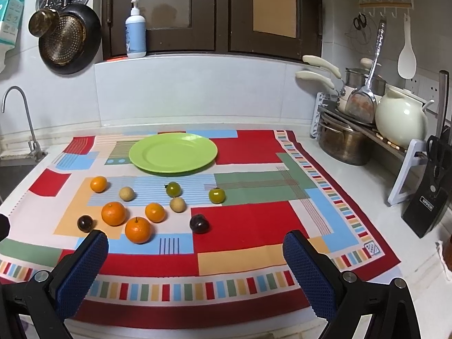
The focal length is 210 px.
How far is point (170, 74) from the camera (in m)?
0.570
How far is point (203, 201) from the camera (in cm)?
38.4
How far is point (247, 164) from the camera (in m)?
0.502
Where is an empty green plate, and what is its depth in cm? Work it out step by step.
Position in the image: (172, 153)
Edge pixels: (128, 156), (217, 150)
Size in the image = √((217 − 128)² + (156 − 150)²) = 89 px
Physical size ≈ 21.8 cm
Depth = focal length × physical size / size in the image = 210 × 21.8 / 89 = 51.4 cm
